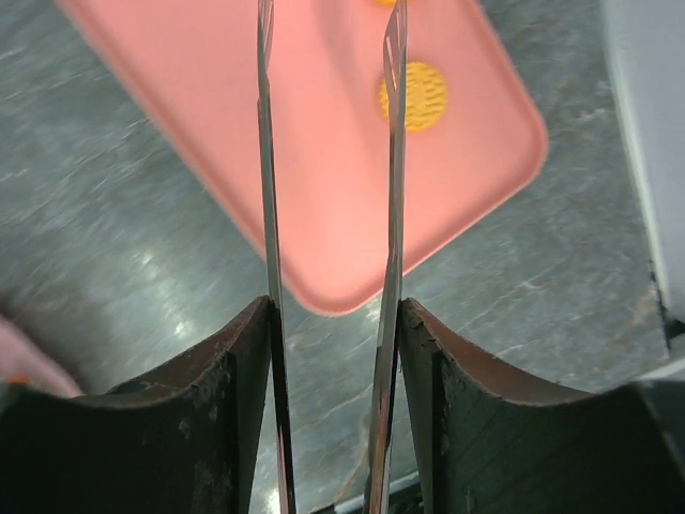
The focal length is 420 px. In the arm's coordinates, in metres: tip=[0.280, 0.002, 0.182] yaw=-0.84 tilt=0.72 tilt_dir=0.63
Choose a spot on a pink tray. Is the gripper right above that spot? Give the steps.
Pink tray: at (321, 214)
Spot straight below the gripper: (316, 245)
Error right in the picture: about 0.004 m
Error up in the picture: about 0.022 m
Picture right, in the arm's axes = (cos(yaw), sin(yaw)) = (cos(-0.84), sin(-0.84)) = (0.667, -0.745)
Picture up, in the arm's axes = (-sin(yaw), cos(yaw)) = (0.745, 0.667)
Move = error right * picture right + error up * picture up = 0.004 * (0.667, -0.745) + 0.022 * (0.745, 0.667) = (0.019, 0.012) m
Target = tip + move = (0.280, 0.002) + (0.019, 0.012) = (0.299, 0.014) m
Distance to move = sqrt(0.019^2 + 0.012^2) = 0.022 m
Lined up (within 0.02 m)? 0.022 >= 0.02, so no
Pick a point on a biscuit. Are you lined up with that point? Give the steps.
Biscuit: at (412, 96)
Spot straight below the gripper: (316, 245)
Error right in the picture: about 0.067 m
Error up in the picture: about 0.104 m
Picture right, in the arm's axes = (cos(yaw), sin(yaw)) = (cos(-0.84), sin(-0.84)) = (0.667, -0.745)
Picture up, in the arm's axes = (-sin(yaw), cos(yaw)) = (0.745, 0.667)
Move = error right * picture right + error up * picture up = 0.067 * (0.667, -0.745) + 0.104 * (0.745, 0.667) = (0.122, 0.019) m
Target = tip + move = (0.280, 0.002) + (0.122, 0.019) = (0.402, 0.021) m
Distance to move = sqrt(0.122^2 + 0.019^2) = 0.123 m
Lined up (within 0.02 m)? 0.123 >= 0.02, so no
